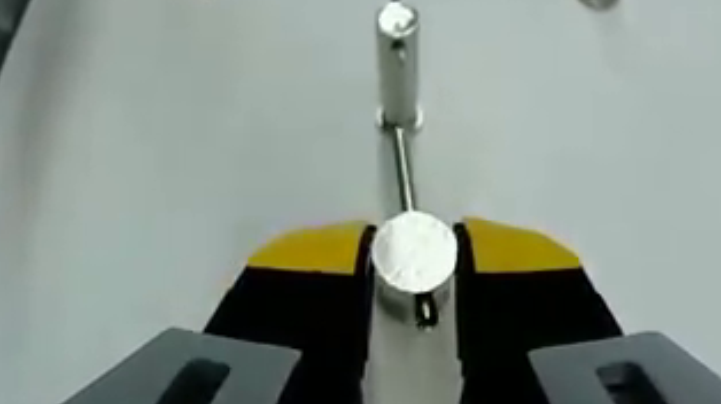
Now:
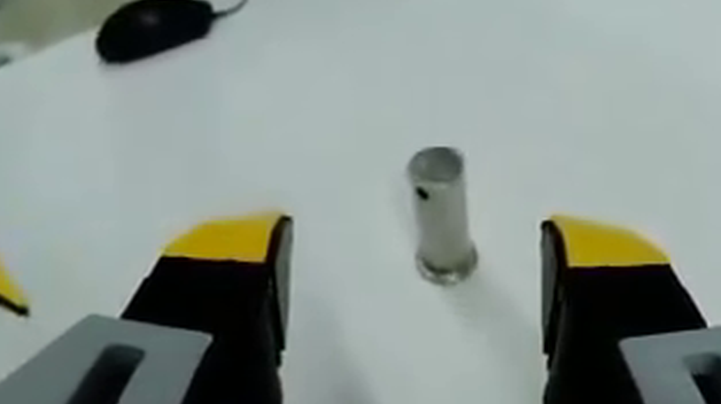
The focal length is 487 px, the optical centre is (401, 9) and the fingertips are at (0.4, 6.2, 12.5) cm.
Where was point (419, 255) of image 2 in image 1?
out of view
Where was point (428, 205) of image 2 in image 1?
out of view
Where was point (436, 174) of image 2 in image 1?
out of view
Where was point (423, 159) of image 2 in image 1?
out of view
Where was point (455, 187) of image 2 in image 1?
out of view
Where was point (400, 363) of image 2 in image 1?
[542, 54]
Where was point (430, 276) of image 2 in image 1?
out of view
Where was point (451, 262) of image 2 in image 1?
out of view
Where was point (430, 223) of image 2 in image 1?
out of view
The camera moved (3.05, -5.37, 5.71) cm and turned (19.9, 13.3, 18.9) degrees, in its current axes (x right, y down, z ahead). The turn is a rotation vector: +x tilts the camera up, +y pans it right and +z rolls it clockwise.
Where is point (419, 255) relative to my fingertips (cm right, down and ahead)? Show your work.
Same point in image 1: out of view, so can't triangulate
Depth by eye ≈ 18.5 cm
Right of the camera ≈ 0.7 cm
Down from the camera ≈ 10.3 cm
Offset = (right, down, depth) - fingertips = (0.7, 10.3, 18.5) - (0.4, 6.2, 12.5) = (0.3, 4.1, 6.0) cm
If I closed now, would that point be between the fingertips? no
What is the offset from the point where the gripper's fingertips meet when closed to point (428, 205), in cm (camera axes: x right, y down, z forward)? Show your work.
Same point in image 1: out of view, so can't triangulate
Depth by eye ≈ 15.4 cm
Right of the camera ≈ 0.9 cm
Down from the camera ≈ 6.6 cm
Offset = (right, down, depth) - fingertips = (0.9, 6.6, 15.4) - (0.4, 6.2, 12.5) = (0.5, 0.4, 2.9) cm
If I closed now, would that point be between the fingertips? no
